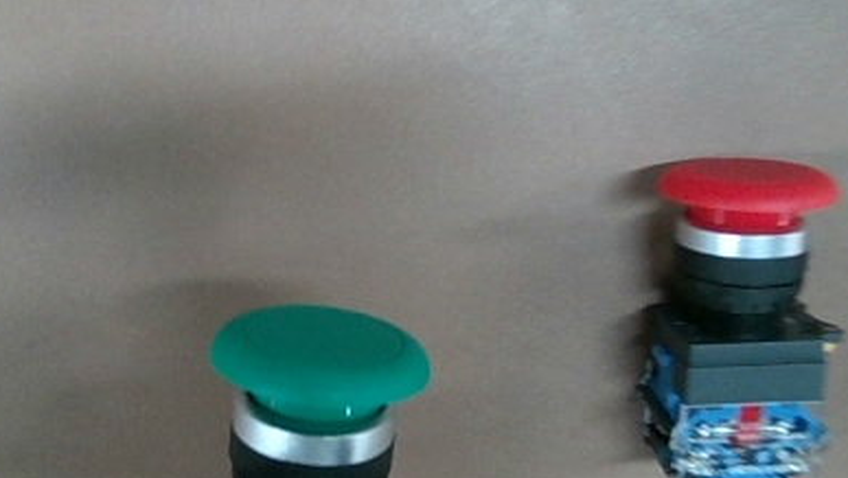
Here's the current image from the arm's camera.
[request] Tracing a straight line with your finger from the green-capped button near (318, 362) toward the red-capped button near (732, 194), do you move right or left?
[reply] right
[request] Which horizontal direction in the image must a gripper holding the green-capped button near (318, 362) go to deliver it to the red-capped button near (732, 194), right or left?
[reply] right
